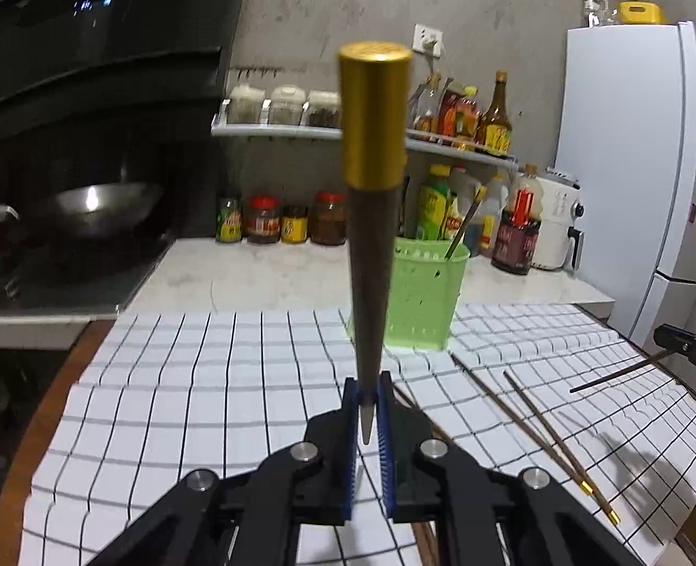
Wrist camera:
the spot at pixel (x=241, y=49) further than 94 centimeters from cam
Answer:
no
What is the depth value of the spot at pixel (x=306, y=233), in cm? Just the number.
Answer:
86.0
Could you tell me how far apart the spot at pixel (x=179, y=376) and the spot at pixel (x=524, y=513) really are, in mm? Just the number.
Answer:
346
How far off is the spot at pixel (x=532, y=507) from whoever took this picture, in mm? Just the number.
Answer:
50
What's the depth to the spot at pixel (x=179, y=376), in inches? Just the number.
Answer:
12.4
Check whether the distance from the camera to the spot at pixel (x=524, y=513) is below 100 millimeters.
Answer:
yes
